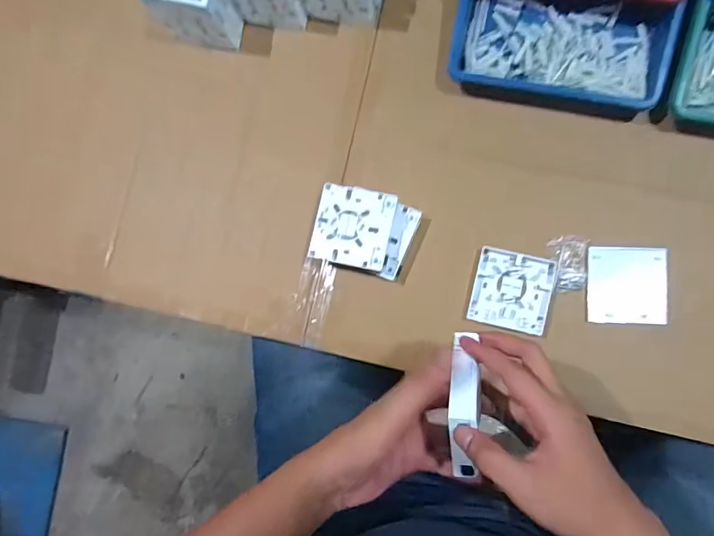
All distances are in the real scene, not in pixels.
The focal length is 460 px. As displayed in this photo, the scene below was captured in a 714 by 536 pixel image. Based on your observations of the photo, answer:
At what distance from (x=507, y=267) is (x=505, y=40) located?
0.878 ft

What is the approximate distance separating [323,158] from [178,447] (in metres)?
1.128

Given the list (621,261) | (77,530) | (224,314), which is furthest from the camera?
(77,530)

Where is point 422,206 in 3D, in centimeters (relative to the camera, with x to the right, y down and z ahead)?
(8.2, -7.3, 55.4)

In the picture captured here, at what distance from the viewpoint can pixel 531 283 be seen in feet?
1.678

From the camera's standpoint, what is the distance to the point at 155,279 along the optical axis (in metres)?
0.611

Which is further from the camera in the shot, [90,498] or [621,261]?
[90,498]

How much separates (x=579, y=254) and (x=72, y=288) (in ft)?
2.039

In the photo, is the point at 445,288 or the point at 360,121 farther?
the point at 360,121

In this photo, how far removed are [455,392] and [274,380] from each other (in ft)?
1.014

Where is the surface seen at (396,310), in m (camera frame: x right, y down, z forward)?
(0.049, 0.050, 0.537)

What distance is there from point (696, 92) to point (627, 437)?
1.341ft

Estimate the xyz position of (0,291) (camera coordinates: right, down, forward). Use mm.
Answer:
(-992, 70, 1421)

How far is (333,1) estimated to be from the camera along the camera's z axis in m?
0.576

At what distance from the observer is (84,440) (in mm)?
1413

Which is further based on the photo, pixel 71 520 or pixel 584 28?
pixel 71 520

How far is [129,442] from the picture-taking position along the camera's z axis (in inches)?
55.09

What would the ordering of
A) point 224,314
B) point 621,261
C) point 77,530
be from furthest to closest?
point 77,530, point 224,314, point 621,261

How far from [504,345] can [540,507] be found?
122 millimetres

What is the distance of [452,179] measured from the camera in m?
0.553

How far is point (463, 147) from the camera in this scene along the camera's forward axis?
1.817ft

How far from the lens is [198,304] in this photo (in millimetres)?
592

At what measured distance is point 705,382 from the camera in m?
0.475
